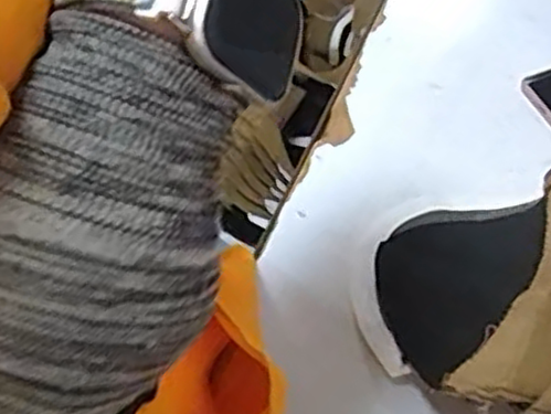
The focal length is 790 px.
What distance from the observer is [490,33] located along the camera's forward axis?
2.617 feet

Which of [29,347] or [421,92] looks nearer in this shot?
[29,347]

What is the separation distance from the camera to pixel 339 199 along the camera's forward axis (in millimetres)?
656

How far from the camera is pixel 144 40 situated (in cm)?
21.6

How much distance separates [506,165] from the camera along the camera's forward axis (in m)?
0.667

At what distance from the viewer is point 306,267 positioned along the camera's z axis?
622mm

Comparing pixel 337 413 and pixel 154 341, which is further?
pixel 337 413

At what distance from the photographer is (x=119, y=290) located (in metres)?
0.214

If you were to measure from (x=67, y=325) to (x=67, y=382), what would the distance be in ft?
0.053

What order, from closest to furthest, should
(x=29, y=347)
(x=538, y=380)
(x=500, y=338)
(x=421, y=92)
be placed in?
1. (x=29, y=347)
2. (x=538, y=380)
3. (x=500, y=338)
4. (x=421, y=92)

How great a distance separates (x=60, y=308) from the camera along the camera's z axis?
0.674 feet

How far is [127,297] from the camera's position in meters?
0.215

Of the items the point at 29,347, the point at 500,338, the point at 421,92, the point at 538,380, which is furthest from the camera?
the point at 421,92

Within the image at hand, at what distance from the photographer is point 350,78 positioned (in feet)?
2.456

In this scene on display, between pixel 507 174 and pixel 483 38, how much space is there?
0.200m

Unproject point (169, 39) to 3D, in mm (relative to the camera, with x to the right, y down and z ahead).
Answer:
(-29, -46, 218)

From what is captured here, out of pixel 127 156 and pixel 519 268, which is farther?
pixel 519 268

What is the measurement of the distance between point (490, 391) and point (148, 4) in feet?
1.068

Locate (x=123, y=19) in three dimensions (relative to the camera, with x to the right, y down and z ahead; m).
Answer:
(-0.041, -0.050, 0.214)

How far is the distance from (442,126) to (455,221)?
121mm

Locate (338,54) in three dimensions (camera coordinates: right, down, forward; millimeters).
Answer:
(139, -337, 1735)

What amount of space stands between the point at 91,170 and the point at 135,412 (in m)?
0.140

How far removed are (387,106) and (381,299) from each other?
21.6 cm
